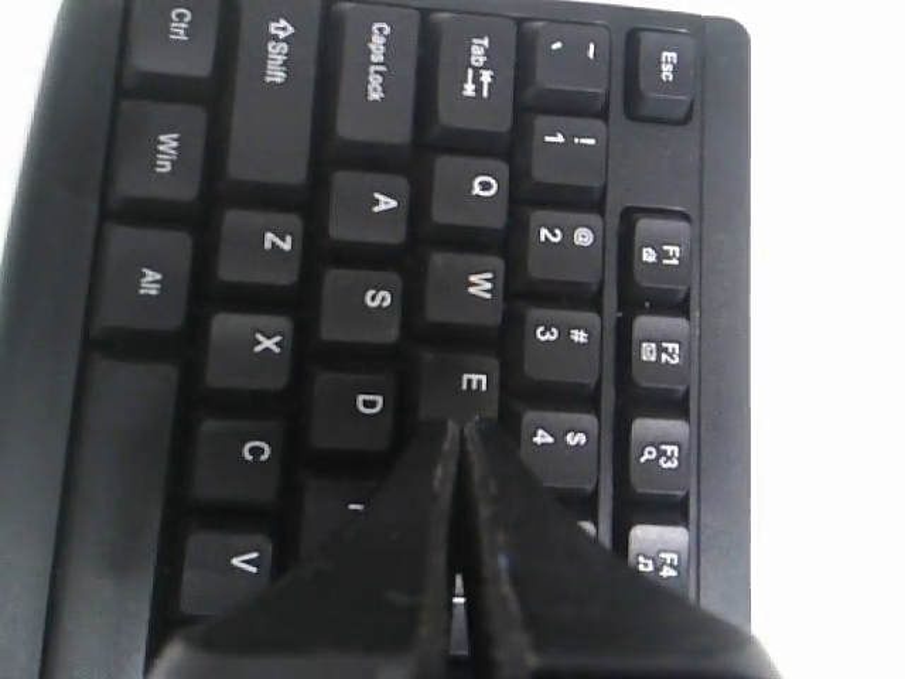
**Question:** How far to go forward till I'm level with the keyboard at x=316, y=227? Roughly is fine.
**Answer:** The keyboard: 3 cm.

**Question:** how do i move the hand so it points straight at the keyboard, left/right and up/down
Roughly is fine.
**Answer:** 3 cm to the left and 4 cm up.

